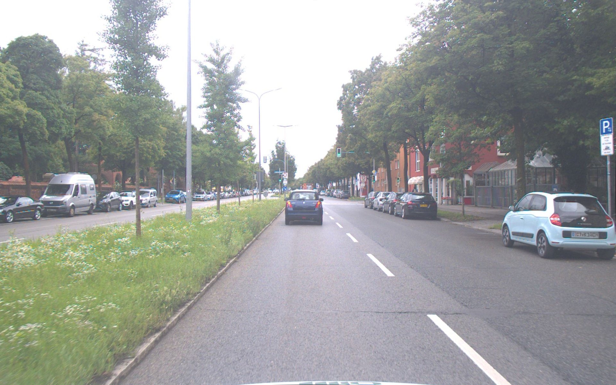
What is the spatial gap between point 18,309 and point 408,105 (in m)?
30.4

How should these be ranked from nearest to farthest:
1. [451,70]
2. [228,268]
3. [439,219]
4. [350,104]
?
[228,268] → [451,70] → [439,219] → [350,104]

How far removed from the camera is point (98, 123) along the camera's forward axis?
41.2 metres

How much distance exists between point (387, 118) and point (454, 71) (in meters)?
18.3

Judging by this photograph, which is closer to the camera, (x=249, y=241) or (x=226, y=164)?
(x=249, y=241)

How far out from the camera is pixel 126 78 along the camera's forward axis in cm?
1150

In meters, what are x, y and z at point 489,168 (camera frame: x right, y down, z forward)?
(14.71, -1.62, 43.22)

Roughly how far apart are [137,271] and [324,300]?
107 inches

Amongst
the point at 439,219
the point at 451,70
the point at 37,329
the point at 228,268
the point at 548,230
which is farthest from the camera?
the point at 439,219

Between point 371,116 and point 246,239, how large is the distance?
23.8m

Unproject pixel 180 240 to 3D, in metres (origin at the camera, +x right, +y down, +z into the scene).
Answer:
(-2.79, 1.03, 10.89)

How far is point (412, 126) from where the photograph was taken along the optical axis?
109 feet

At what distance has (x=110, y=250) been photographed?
9398 millimetres

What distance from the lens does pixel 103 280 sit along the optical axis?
7.08m

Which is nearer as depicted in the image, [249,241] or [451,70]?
[249,241]

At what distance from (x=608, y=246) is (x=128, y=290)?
10.7 meters

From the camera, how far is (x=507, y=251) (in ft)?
45.2

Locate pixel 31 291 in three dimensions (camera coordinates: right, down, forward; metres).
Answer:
(-3.34, 1.16, 6.17)

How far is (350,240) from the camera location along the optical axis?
16.0 meters

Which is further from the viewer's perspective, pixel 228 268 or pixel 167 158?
pixel 167 158

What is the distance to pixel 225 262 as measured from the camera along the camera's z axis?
9.67m

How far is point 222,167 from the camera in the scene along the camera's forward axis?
23.2 meters

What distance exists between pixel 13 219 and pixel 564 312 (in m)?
28.8
